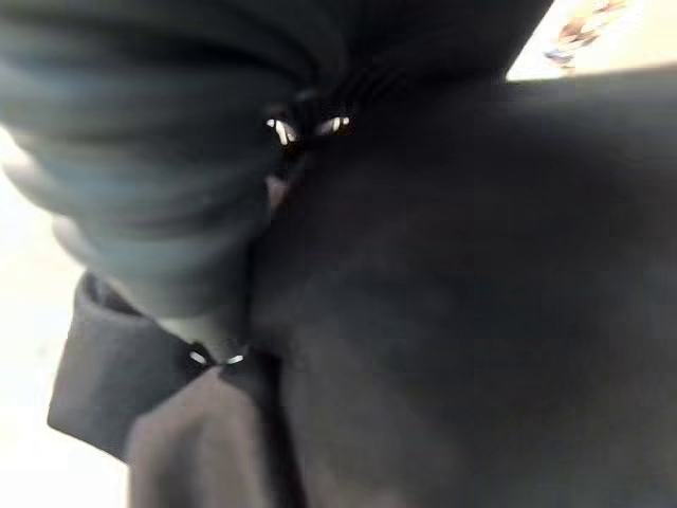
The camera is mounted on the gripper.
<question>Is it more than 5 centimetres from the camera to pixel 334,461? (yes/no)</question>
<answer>Yes.</answer>
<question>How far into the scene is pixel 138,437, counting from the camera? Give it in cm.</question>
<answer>Estimated at 10.9 centimetres.</answer>
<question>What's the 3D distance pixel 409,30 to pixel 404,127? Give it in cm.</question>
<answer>The distance is about 2.1 centimetres.</answer>
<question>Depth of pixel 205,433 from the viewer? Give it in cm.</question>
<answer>Its depth is about 10.2 centimetres.</answer>
